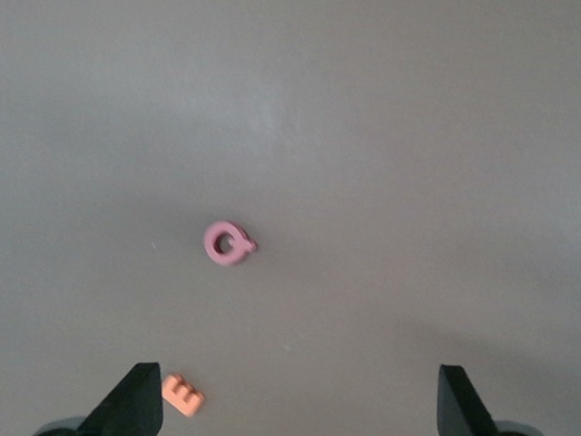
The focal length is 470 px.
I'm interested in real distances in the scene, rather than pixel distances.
Operator: I'd like to know the distance between the spot at pixel (199, 358) and the spot at pixel (296, 89).
Robot: 22.9 cm.
Operator: I'd like to know the distance between the spot at pixel (266, 290) and the spot at pixel (506, 250).
Robot: 18.2 cm.
Operator: I'd like to know the distance between the spot at pixel (77, 258) and the spot at pixel (455, 350).
Robot: 31.9 cm.
Operator: Looking at this photo, is the spot at pixel (455, 350) or the spot at pixel (77, 258) farther from where the picture was taken?
Robot: The spot at pixel (77, 258).
Operator: The spot at pixel (530, 373) — depth?
Robot: 32.3 cm.
Operator: Of the two, the spot at pixel (199, 358) and the spot at pixel (506, 250), which is closest to the camera?
Robot: The spot at pixel (506, 250).
Operator: How far is the spot at pixel (266, 290) from me, looking through this camera?
Robot: 37.2 cm.
